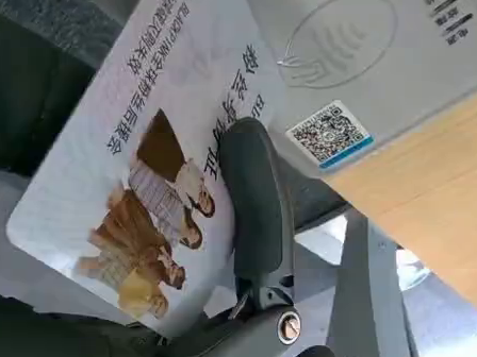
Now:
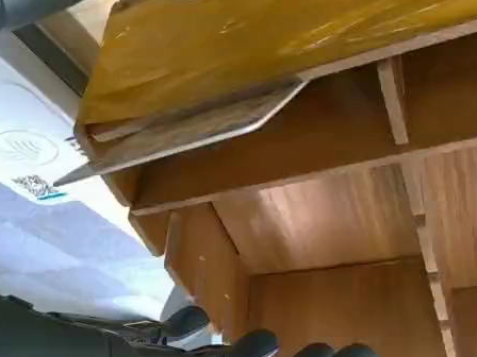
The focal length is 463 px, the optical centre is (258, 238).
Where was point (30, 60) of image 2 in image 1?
out of view
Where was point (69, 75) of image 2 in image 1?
out of view
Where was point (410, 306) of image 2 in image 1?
out of view
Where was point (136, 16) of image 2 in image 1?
out of view
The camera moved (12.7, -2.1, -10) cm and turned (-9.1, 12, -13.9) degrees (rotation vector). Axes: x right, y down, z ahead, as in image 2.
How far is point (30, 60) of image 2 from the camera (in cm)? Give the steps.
Match in image 1: out of view, so can't triangulate
Depth ~ 19.0 cm
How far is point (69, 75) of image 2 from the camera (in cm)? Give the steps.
Match in image 1: out of view, so can't triangulate
Depth ~ 20.6 cm
